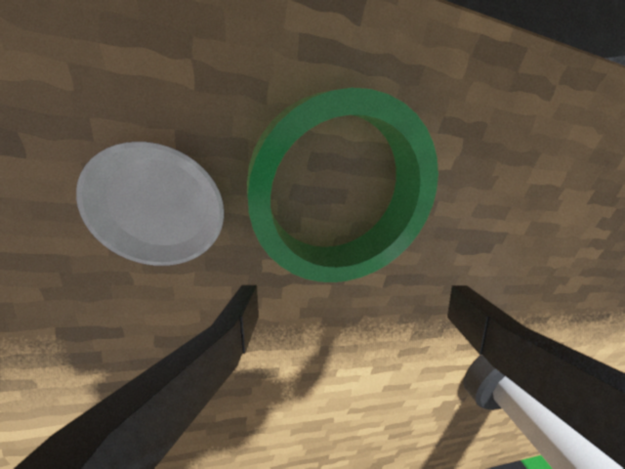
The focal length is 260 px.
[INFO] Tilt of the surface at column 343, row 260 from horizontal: 90 degrees
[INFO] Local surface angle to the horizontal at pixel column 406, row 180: 90 degrees
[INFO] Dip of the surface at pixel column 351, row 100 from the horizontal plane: 0 degrees
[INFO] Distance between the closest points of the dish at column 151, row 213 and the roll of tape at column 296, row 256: 1.2 cm
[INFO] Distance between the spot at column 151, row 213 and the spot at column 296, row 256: 7.5 cm
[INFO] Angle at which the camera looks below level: 61 degrees
